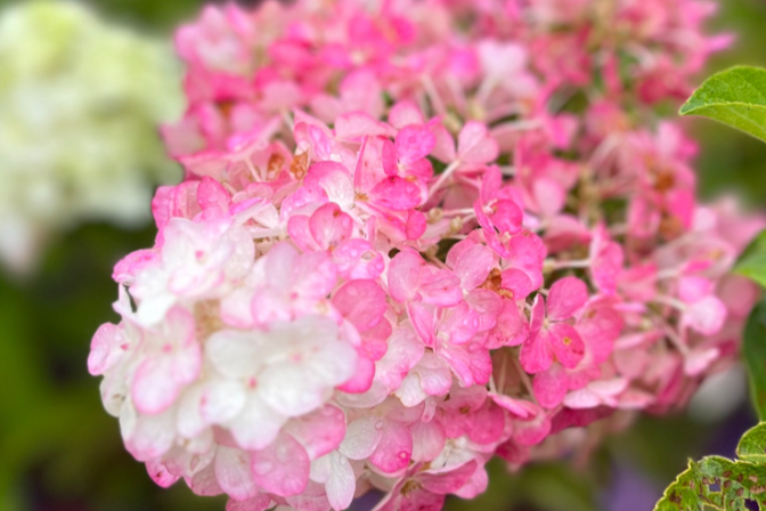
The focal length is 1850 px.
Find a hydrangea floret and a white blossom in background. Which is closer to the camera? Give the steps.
Hydrangea floret: pixel (425, 237), depth ≈ 47.6 cm
White blossom in background: pixel (60, 128), depth ≈ 77.4 cm
Comparison: 47.6 < 77.4
Closer: hydrangea floret
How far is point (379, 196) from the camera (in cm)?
46.3
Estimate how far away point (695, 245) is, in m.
0.54
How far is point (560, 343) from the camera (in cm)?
47.8
